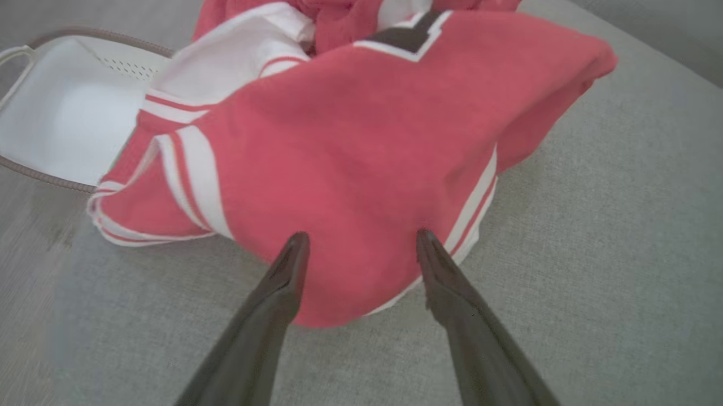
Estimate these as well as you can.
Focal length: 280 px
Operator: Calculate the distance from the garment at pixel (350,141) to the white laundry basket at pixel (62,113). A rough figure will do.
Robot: 58cm
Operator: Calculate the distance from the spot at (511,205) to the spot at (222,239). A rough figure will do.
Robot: 18cm
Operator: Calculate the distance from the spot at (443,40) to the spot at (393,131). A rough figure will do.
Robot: 3cm
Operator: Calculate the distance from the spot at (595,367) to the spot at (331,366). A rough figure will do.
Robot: 17cm
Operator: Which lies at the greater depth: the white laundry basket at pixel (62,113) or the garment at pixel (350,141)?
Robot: the white laundry basket
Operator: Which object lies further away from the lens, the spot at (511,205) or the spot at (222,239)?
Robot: the spot at (511,205)
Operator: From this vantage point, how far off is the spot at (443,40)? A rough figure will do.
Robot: 8cm
